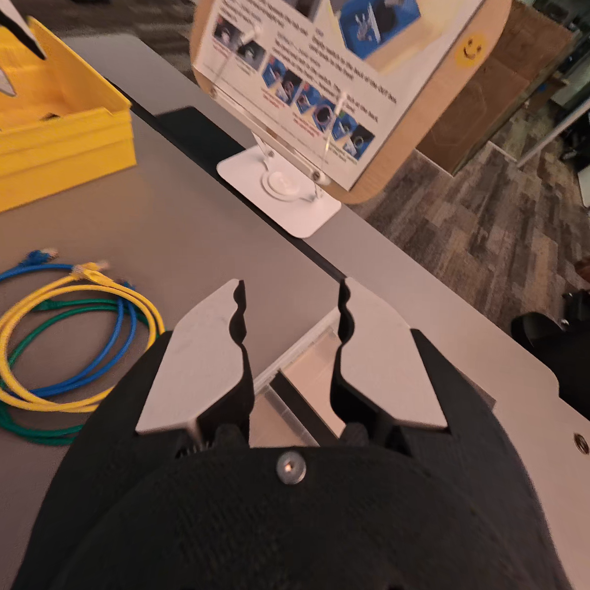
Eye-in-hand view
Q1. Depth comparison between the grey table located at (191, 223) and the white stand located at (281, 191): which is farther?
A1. The white stand

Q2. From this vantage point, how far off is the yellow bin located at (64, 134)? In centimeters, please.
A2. 31.2 centimeters

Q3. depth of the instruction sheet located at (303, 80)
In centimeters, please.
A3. 30.3 centimeters

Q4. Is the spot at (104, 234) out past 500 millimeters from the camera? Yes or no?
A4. No

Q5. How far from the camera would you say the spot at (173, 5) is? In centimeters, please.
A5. 230.0 centimeters

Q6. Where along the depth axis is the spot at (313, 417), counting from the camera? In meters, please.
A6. 0.265 meters

